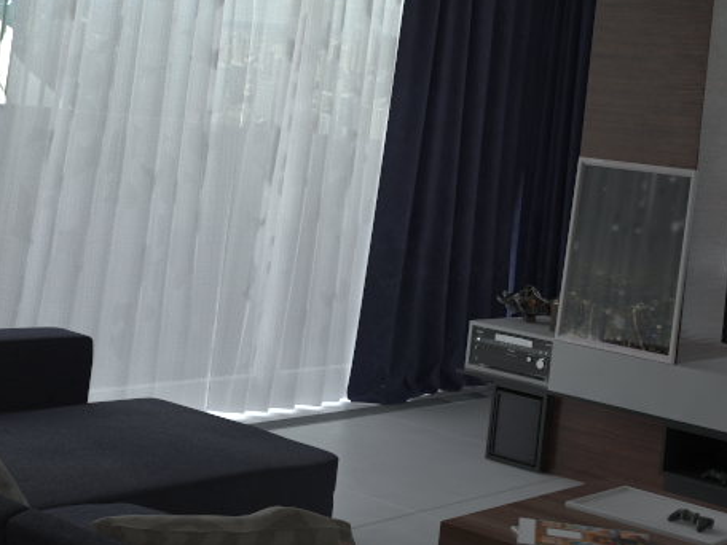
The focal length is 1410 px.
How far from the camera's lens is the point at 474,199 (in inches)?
269

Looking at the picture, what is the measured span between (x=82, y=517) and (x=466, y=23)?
389 centimetres

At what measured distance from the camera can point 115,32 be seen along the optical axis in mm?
5031

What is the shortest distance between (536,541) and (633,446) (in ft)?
6.85

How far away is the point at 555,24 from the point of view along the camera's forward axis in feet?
23.2

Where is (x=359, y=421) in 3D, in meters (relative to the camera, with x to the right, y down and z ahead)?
(-0.01, 0.61, 6.08)

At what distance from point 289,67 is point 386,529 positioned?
6.66 ft

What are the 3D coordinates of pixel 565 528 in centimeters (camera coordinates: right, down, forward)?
(47, 59, 340)

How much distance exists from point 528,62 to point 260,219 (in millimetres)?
2063

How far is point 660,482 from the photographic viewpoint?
17.1 ft

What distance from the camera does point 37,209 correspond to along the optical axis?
4899mm

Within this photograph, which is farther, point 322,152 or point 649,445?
point 322,152

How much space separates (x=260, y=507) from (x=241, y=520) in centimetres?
170

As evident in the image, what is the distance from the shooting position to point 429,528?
4.60 metres

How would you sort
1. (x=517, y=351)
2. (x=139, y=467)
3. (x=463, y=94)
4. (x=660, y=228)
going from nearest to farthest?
(x=139, y=467), (x=660, y=228), (x=517, y=351), (x=463, y=94)

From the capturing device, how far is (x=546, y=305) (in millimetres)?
5845

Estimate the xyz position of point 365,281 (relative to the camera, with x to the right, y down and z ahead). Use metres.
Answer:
(0.01, 0.03, 6.39)

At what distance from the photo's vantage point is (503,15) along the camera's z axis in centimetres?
687

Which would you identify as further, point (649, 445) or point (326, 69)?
point (326, 69)

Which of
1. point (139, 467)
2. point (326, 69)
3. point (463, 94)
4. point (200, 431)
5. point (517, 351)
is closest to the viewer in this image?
point (139, 467)

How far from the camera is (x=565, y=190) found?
711 centimetres

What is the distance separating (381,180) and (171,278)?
123 centimetres

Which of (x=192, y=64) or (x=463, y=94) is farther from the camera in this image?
(x=463, y=94)
